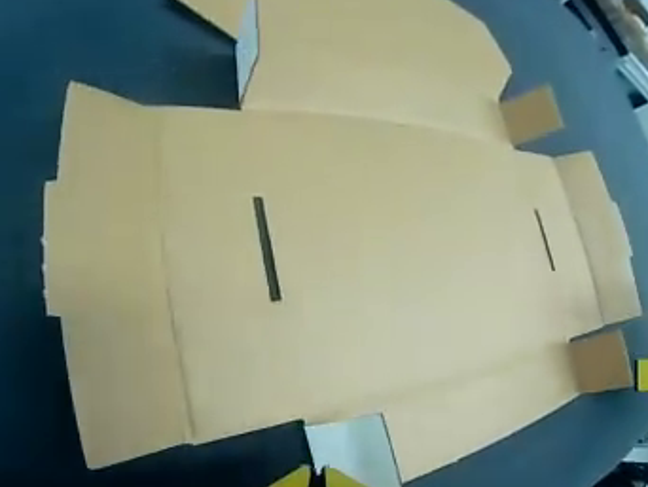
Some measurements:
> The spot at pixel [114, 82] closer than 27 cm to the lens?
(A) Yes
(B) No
A
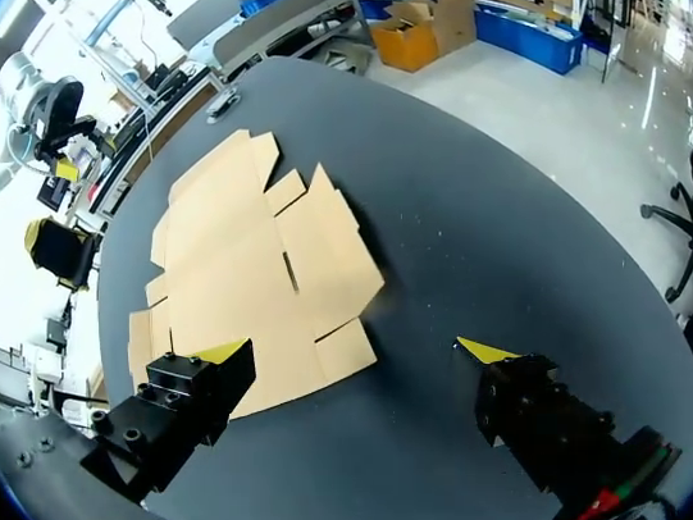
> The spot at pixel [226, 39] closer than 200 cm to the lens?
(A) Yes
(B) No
A
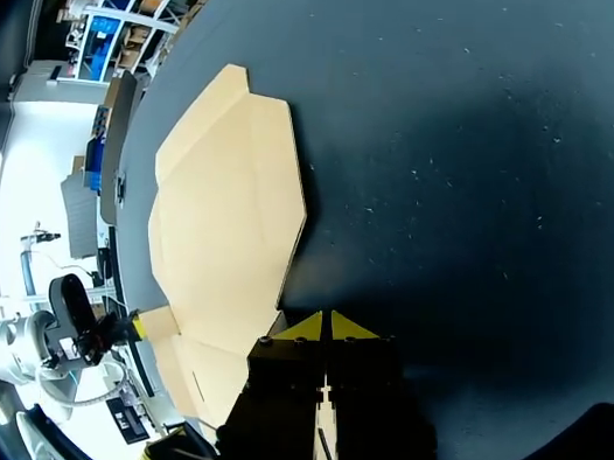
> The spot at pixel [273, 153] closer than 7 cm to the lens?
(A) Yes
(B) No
B
